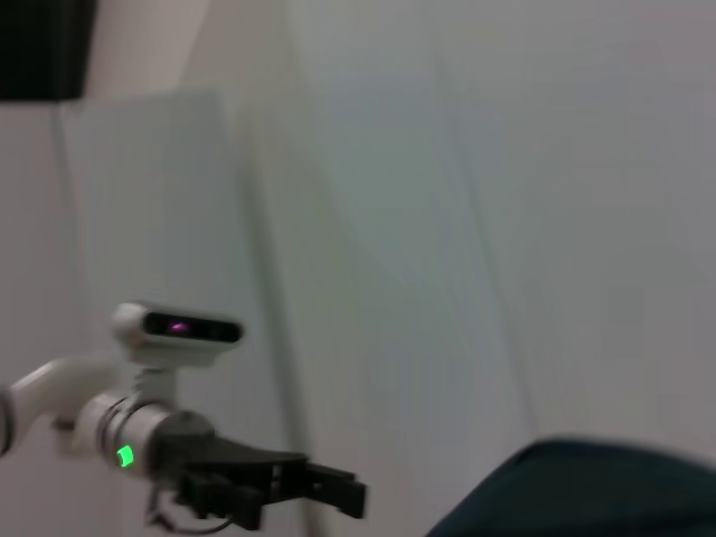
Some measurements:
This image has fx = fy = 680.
(1) Could you estimate how far pixel 128,171 is from the camera?
(A) 0.90 m
(B) 1.42 m
Solution: B
(2) Can you tell how far pixel 238,121 is from the camera?
(A) 2.94 m
(B) 1.39 m
(C) 6.20 m
Solution: B
(3) What's the distance between pixel 386,266 and pixel 684,37?
(A) 0.52 m
(B) 1.01 m
Solution: A
(4) Could you estimate how far pixel 684,37 is from the camera?
(A) 0.55 m
(B) 0.16 m
(C) 0.29 m
Solution: A
(5) For my depth test, please say which of pixel 138,29 and pixel 280,232 is the farther object.
(A) pixel 138,29
(B) pixel 280,232
Solution: A
(6) Find the distance between pixel 515,352 and the camera.
(A) 0.18 m
(B) 0.77 m
(C) 0.37 m
Solution: B
(7) I'd like to know the distance between pixel 238,121 and pixel 515,352.
(A) 0.86 m
(B) 1.57 m
(C) 5.24 m
(D) 2.86 m
Solution: A
